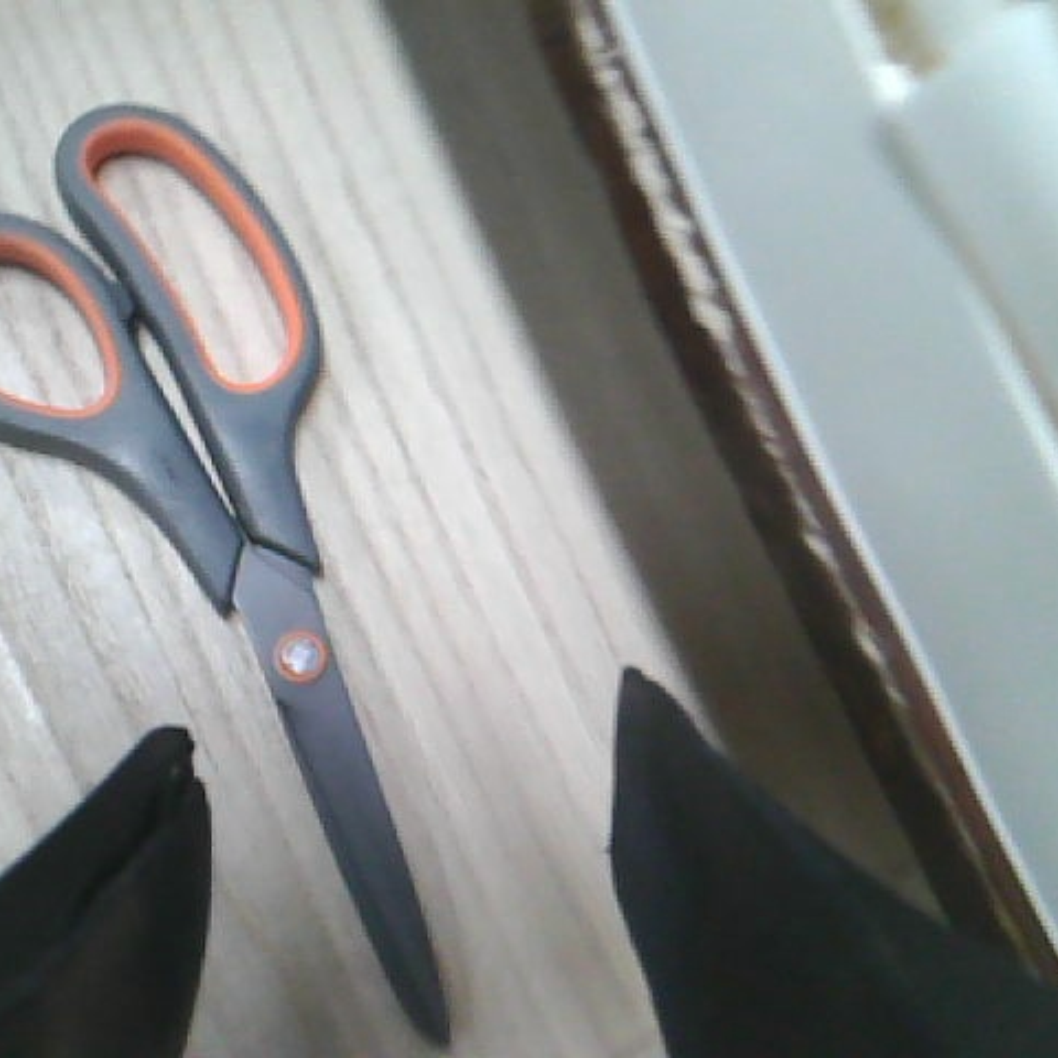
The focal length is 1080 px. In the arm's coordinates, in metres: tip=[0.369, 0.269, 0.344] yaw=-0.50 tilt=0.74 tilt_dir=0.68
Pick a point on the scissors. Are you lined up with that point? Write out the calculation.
Scissors: pixel (254, 560)
Spot straight below the gripper: (264, 828)
Gap right in the image ≈ -0.005 m
Gap up in the image ≈ 0.046 m
Image right, in the arm's axes = (cos(yaw), sin(yaw)) = (cos(-0.50), sin(-0.50)) = (0.878, -0.479)
Image up, in the arm's axes = (-sin(yaw), cos(yaw)) = (0.479, 0.878)
Move = gap right × image right + gap up × image up = -0.005 × (0.878, -0.479) + 0.046 × (0.479, 0.878) = (0.018, 0.043) m
Target = tip + move = (0.369, 0.269) + (0.018, 0.043) = (0.387, 0.312) m
Distance to move = √(0.018² + 0.043²) = 0.047 m
Lined up (within 0.02 m)? 0.047 ≥ 0.02, so no
